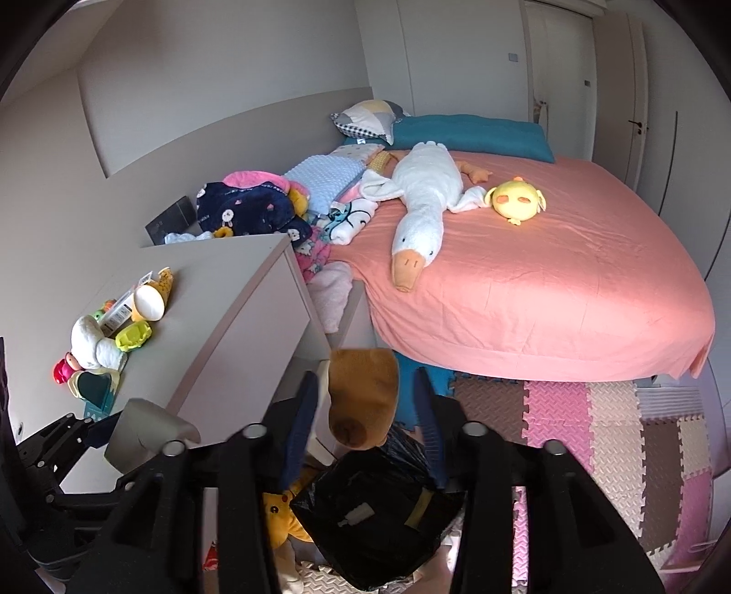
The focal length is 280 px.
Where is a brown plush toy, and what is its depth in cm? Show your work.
Position in the image: (364, 376)
Opposite edges: (331, 399), (397, 399)
Size in pixels = 397 - 331 = 66 px
Physical size: about 2.8 cm
Distance = focal length * physical size / size in pixels = 280 * 2.8 / 66 = 11.9 cm
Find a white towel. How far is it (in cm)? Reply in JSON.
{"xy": [331, 285], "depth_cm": 72.7}
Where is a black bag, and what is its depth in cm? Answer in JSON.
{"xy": [394, 502], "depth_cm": 68.2}
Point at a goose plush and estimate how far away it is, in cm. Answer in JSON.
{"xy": [427, 178], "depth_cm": 88.6}
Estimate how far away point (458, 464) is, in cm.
6.8
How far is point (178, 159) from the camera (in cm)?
60.3
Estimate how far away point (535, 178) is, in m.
1.14
